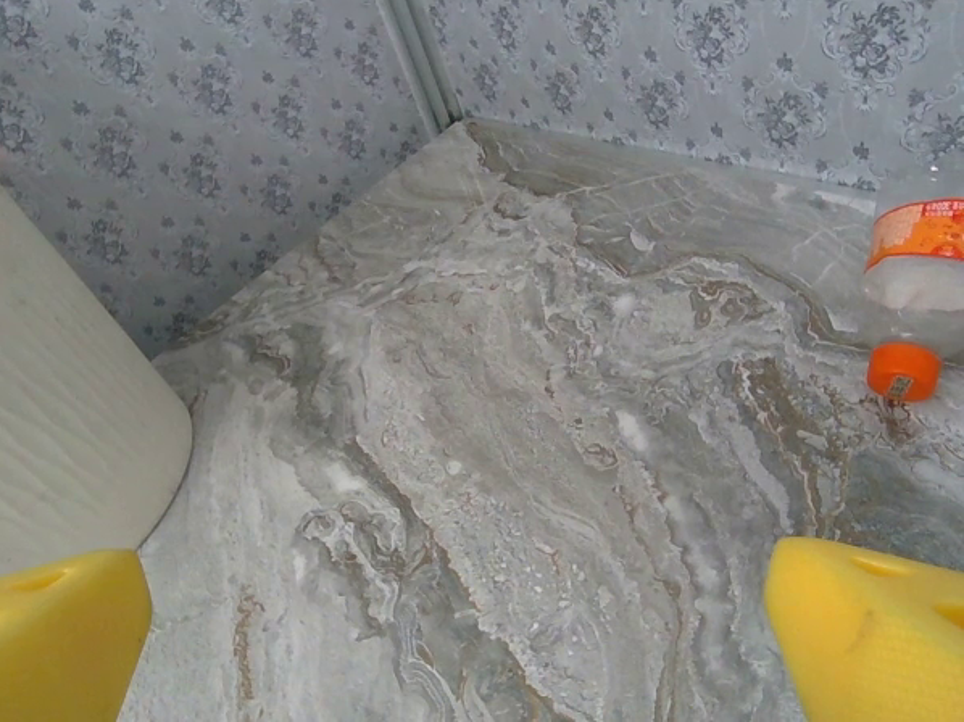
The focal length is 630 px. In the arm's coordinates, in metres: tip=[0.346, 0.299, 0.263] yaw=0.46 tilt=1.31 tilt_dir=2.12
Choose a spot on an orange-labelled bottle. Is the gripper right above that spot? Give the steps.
Orange-labelled bottle: pixel (916, 263)
Where the gripper would land: below the image
Offset right in the image ≈ 0.205 m
Offset up in the image ≈ 0.231 m
Image right, in the arm's axes = (cos(yaw), sin(yaw)) = (cos(0.46), sin(0.46)) = (0.896, 0.444)
Image up, in the arm's axes = (-sin(yaw), cos(yaw)) = (-0.444, 0.896)
Move = offset right * image right + offset up * image up = 0.205 * (0.896, 0.444) + 0.231 * (-0.444, 0.896) = (0.081, 0.298) m
Goal = tip + move = (0.346, 0.299) + (0.081, 0.298) = (0.427, 0.597) m
Length of the move = sqrt(0.081^2 + 0.298^2) = 0.309 m
Lined up (within 0.02 m)? 0.309 >= 0.02, so no
